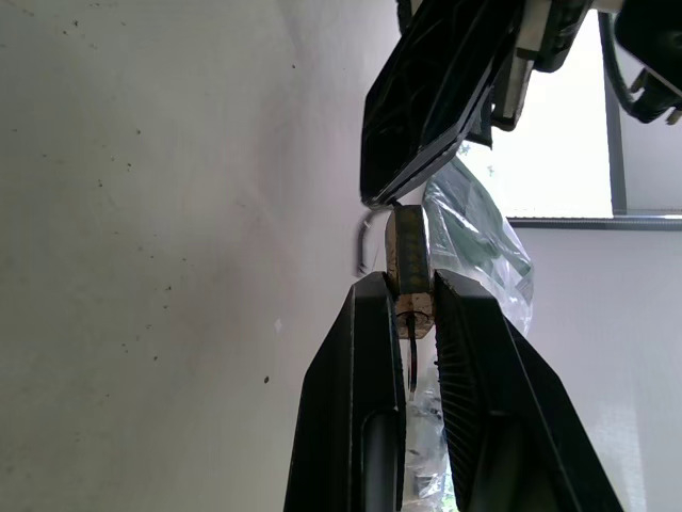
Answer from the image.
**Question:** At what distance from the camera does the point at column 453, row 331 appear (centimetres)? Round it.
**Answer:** Around 7 cm.

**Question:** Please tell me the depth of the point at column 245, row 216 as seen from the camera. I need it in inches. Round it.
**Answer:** About 7 in from the camera.

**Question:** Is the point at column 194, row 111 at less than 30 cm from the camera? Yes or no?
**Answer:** yes

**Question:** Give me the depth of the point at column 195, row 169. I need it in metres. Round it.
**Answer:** That's 0.15 m.

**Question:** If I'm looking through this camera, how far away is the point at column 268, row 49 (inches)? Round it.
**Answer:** 8 in, roughly.

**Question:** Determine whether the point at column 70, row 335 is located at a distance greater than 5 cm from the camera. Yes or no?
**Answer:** yes

